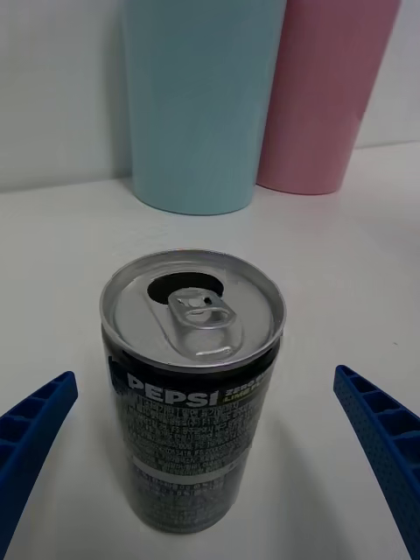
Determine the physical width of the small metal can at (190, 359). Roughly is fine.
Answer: Around 2 inches, I'd say.
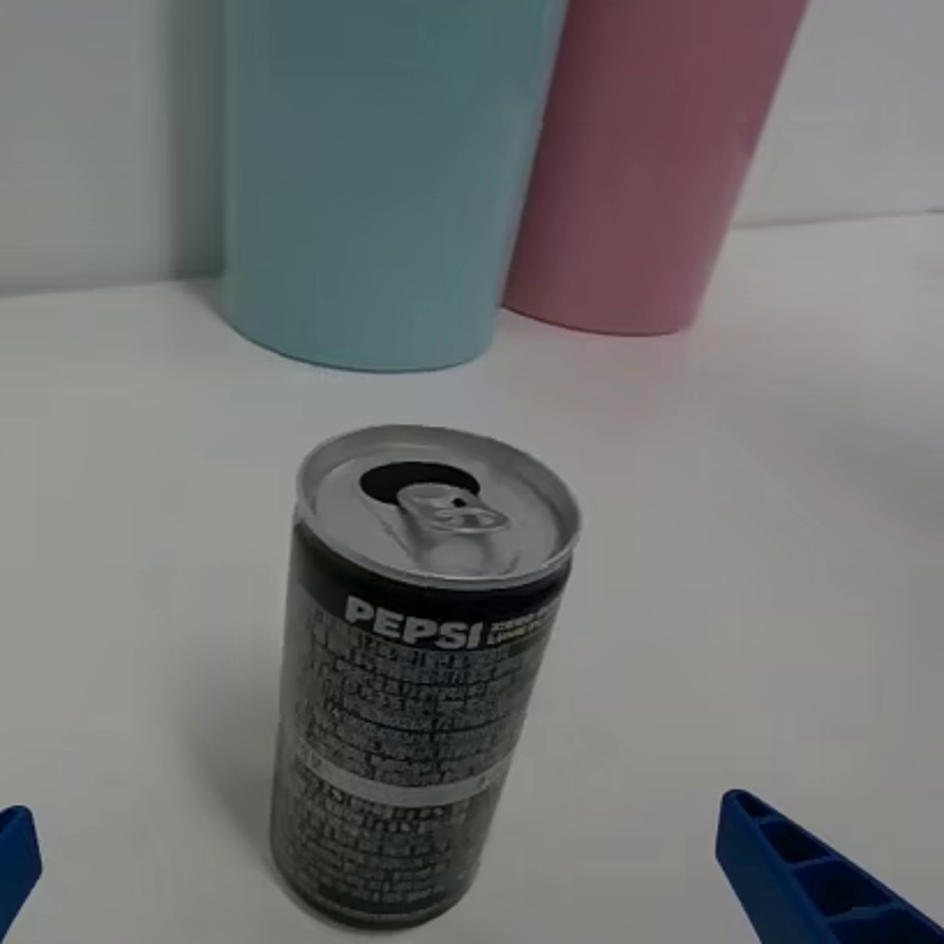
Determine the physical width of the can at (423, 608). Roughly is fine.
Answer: Around 2 inches, I'd say.
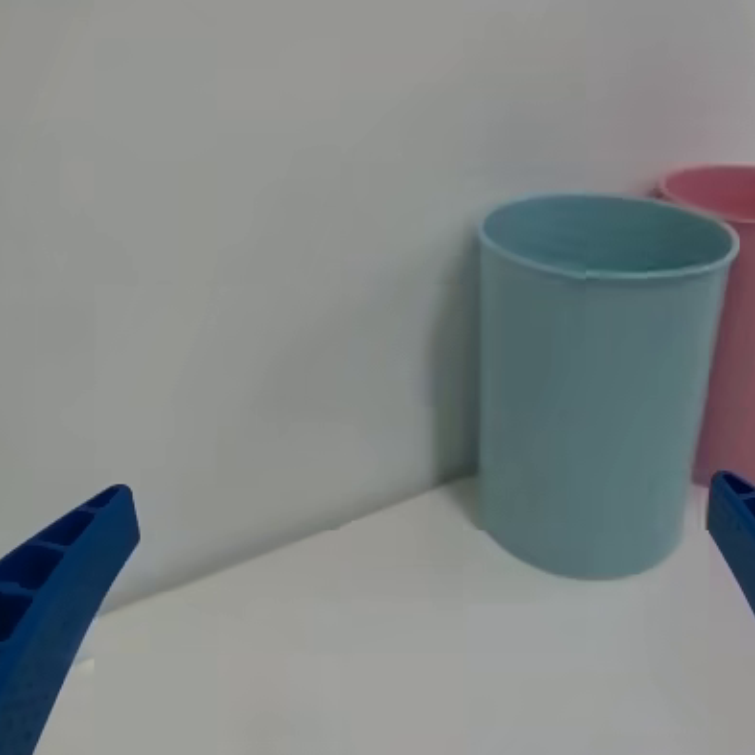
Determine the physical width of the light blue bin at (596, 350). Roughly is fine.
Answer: Around 6 inches, I'd say.
